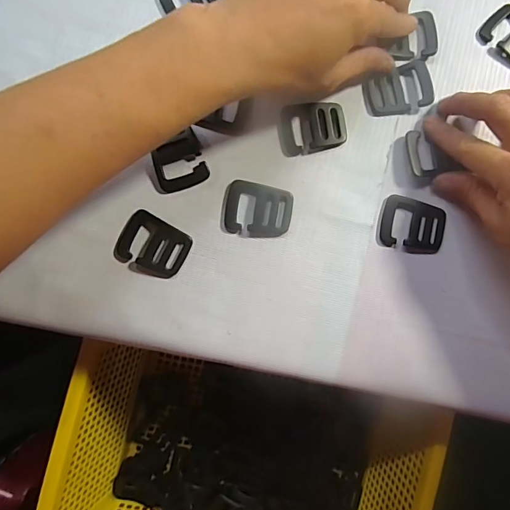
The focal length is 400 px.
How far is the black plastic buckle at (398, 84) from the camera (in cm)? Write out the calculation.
Endpoints: (365, 106), (431, 80)
True span ≈ 4.9 cm
Span in pixels = sqrt((431 - 365)^2 + (106 - 80)^2) = 71 px
Depth = focal length * true span / span in pixels = 400 * 4.9 / 71 = 27.6 cm
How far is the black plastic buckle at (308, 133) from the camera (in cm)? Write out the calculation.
Endpoints: (278, 129), (346, 129)
True span ≈ 4.6 cm
Span in pixels = 346 - 278 = 68 px
Depth = focal length * true span / span in pixels = 400 * 4.6 / 68 = 27.1 cm
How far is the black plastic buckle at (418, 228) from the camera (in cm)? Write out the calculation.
Endpoints: (379, 218), (444, 234)
True span ≈ 4.5 cm
Span in pixels = sqrt((444 - 379)^2 + (234 - 218)^2) = 67 px
Depth = focal length * true span / span in pixels = 400 * 4.5 / 67 = 26.9 cm
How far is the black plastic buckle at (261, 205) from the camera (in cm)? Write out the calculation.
Endpoints: (222, 209), (293, 209)
True span ≈ 4.6 cm
Span in pixels = 293 - 222 = 71 px
Depth = focal length * true span / span in pixels = 400 * 4.6 / 71 = 25.9 cm
